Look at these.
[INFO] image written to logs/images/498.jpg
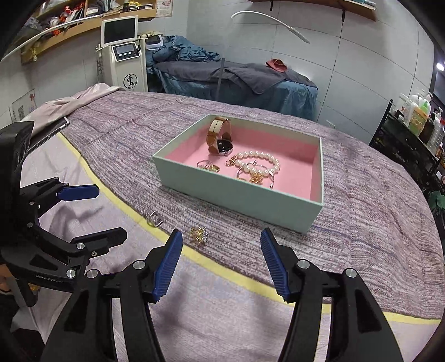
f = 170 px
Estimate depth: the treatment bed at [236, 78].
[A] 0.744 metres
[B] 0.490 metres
A
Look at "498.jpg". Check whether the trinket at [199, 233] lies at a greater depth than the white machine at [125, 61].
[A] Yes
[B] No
B
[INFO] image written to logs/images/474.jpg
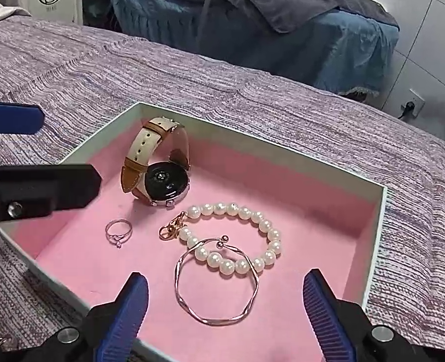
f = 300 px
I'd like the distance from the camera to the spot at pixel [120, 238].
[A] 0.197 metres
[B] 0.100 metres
A
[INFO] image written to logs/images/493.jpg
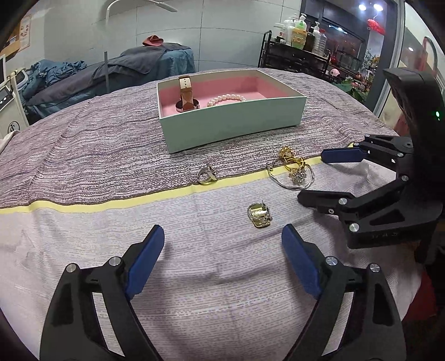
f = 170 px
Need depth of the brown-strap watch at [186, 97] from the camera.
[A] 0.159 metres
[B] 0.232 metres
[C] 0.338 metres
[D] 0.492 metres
B
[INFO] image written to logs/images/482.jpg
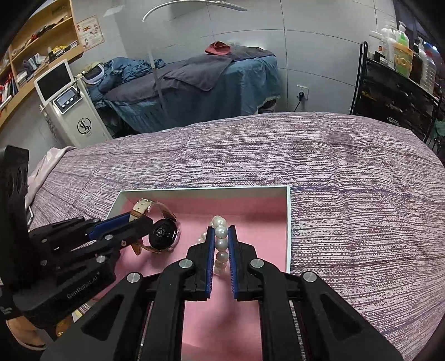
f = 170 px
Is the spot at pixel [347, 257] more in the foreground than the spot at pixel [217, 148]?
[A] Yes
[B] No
A
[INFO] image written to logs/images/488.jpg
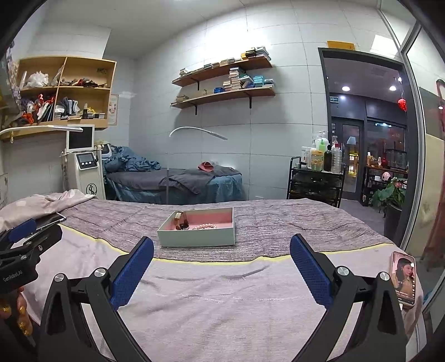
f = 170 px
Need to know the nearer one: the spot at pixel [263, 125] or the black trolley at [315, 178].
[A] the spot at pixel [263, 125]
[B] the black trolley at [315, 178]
B
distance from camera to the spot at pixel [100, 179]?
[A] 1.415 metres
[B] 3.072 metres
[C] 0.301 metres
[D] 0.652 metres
A
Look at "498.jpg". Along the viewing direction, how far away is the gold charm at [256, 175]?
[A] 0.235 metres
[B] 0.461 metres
A
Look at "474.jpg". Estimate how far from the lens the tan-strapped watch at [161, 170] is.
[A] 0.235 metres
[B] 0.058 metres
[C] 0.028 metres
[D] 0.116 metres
A
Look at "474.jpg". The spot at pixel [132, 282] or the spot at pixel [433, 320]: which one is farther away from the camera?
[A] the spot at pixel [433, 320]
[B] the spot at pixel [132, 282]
A
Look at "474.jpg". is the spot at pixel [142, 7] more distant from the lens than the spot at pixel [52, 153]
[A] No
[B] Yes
B
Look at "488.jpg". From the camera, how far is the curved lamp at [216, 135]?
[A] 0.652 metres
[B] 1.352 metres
B
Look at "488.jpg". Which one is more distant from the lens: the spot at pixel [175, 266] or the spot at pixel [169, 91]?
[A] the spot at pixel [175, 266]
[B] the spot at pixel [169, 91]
B
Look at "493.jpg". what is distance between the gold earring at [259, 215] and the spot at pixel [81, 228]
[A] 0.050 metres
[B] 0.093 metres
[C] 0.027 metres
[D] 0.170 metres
D
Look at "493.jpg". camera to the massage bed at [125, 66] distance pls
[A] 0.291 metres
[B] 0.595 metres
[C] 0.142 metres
B
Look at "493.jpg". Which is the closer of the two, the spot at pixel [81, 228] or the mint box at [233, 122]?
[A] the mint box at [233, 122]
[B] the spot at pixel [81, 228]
B
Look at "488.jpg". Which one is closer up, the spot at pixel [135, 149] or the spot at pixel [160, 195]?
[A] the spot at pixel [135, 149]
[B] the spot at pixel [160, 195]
B
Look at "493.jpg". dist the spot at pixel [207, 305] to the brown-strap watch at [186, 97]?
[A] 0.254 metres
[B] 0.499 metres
A
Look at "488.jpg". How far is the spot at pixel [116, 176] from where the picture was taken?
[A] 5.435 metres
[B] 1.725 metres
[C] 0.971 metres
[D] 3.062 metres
B
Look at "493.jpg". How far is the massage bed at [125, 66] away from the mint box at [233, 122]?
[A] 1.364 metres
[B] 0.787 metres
B
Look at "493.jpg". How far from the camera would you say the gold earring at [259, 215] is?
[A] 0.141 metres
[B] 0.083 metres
A
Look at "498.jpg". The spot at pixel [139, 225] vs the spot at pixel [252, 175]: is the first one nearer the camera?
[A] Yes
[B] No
A
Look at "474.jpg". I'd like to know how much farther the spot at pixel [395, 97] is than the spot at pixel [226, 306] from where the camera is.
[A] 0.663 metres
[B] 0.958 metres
B
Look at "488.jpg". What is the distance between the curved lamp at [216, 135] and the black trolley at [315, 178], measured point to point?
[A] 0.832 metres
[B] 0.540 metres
A
